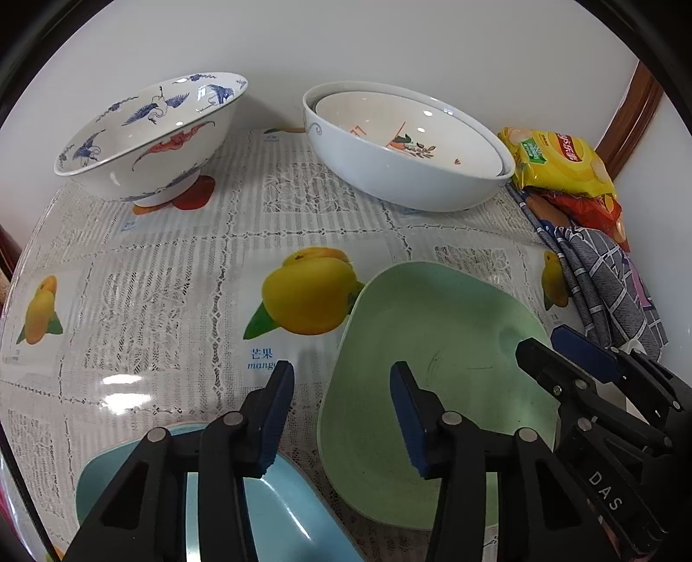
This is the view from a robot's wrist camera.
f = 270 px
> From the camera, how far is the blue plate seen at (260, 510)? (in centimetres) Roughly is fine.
Approximately 9 centimetres.
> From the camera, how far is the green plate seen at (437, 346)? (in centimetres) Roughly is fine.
Approximately 15 centimetres.
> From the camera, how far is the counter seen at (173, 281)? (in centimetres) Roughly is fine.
Approximately 15 centimetres.
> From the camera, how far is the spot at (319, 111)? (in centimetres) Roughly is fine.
Approximately 19 centimetres.
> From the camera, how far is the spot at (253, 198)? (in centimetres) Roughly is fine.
Approximately 19 centimetres.
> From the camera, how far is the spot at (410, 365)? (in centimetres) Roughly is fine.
Approximately 15 centimetres.
